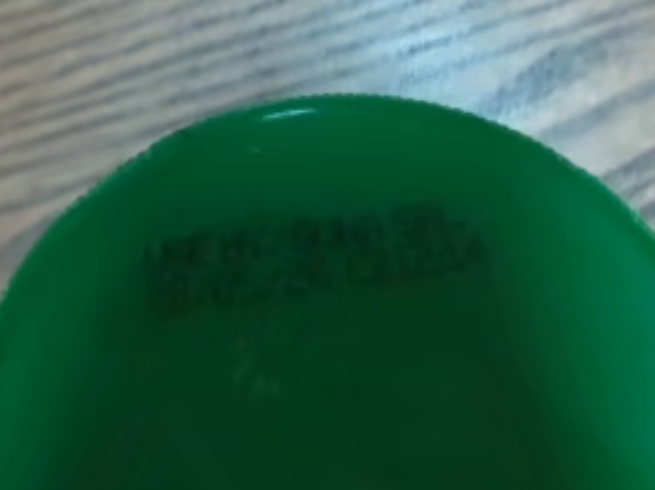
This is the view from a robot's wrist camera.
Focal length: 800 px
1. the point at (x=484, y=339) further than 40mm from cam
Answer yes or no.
Yes
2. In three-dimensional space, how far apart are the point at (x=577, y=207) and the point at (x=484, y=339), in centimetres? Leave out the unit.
1.4
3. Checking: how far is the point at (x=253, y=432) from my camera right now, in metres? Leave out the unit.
0.068
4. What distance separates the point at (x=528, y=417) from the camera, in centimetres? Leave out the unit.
6.7
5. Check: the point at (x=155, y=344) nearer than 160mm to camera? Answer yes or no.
Yes
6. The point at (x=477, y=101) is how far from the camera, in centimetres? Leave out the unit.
15.0
